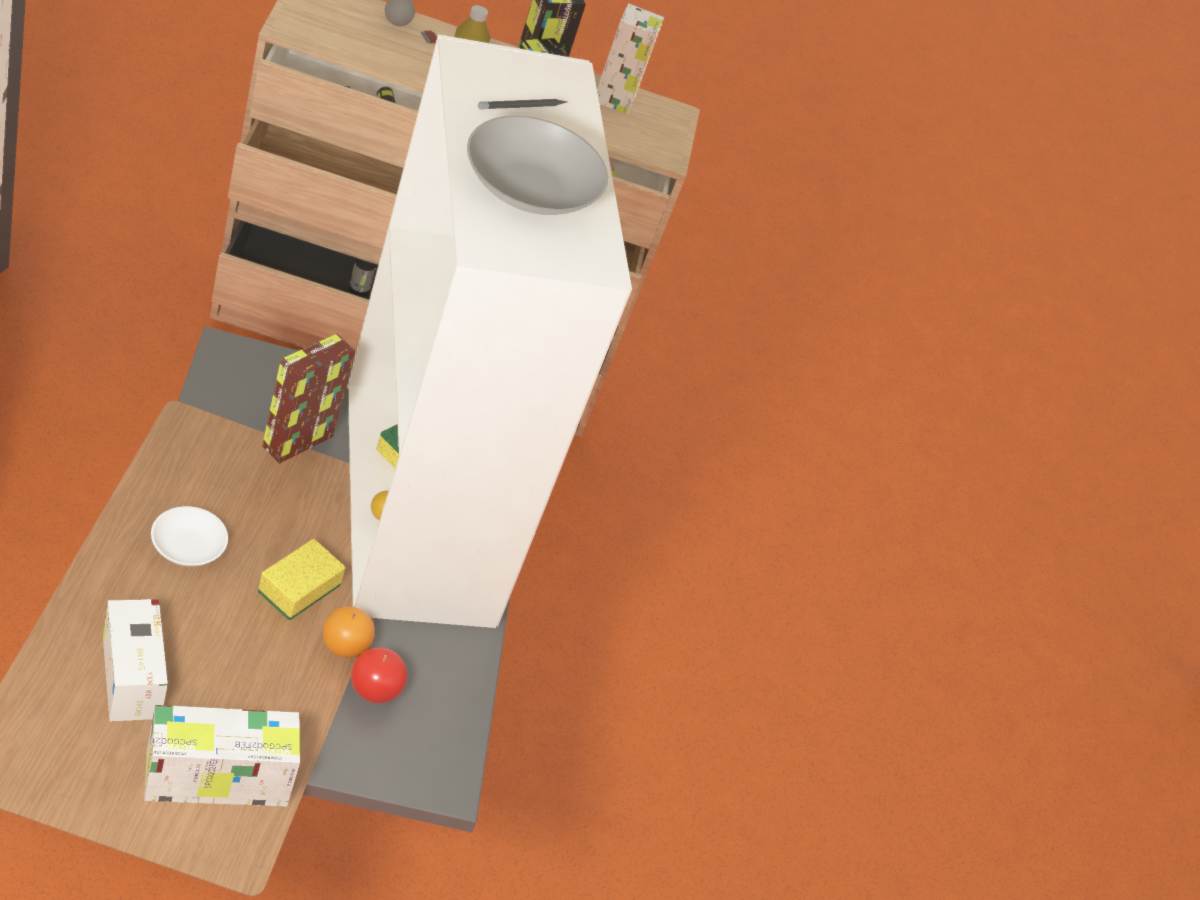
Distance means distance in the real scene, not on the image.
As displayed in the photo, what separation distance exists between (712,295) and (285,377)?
2.04 metres

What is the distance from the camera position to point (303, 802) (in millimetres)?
3035

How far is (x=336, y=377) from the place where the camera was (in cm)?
240.5

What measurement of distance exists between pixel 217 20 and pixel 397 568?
8.516 feet

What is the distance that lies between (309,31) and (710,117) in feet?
5.55

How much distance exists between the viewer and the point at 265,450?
2462 millimetres

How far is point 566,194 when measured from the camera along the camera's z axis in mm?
2015

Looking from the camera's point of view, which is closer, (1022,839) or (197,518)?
(197,518)

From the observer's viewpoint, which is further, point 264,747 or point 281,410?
point 281,410

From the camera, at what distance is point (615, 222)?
79.21 inches

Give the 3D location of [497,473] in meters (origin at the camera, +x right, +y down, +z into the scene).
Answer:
(-0.122, 0.028, 2.138)

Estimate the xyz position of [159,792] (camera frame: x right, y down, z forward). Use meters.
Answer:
(-0.503, 0.391, 2.045)

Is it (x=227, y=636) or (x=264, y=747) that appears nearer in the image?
(x=264, y=747)

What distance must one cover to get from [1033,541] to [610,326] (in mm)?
2254

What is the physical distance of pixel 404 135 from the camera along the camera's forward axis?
327.0 cm

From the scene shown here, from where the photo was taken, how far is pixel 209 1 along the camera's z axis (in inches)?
176.48

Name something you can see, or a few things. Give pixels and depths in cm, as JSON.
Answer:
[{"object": "sponge", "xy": [301, 579], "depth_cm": 227.9}]

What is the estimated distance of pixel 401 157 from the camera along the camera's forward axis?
10.842 feet
